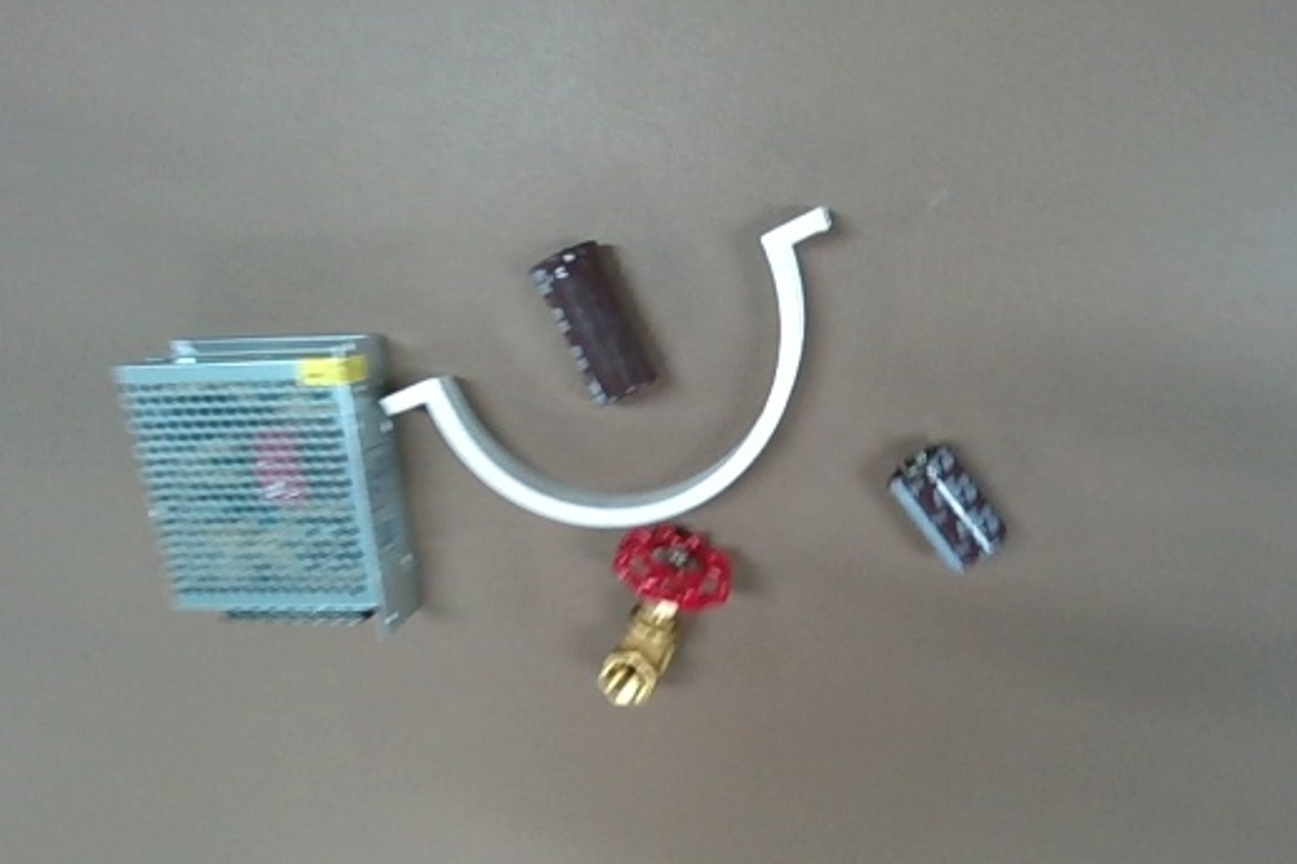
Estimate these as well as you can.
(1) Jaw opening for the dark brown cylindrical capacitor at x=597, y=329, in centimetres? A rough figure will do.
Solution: 3 cm
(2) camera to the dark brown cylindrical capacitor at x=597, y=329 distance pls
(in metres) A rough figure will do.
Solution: 0.39 m
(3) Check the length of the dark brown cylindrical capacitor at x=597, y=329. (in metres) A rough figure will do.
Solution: 0.06 m
